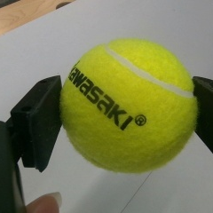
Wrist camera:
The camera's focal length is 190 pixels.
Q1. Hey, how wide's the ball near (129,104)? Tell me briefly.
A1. Close to 2.7 inches.

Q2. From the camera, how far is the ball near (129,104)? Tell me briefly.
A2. Roughly 3.2 inches from the viewpoint.

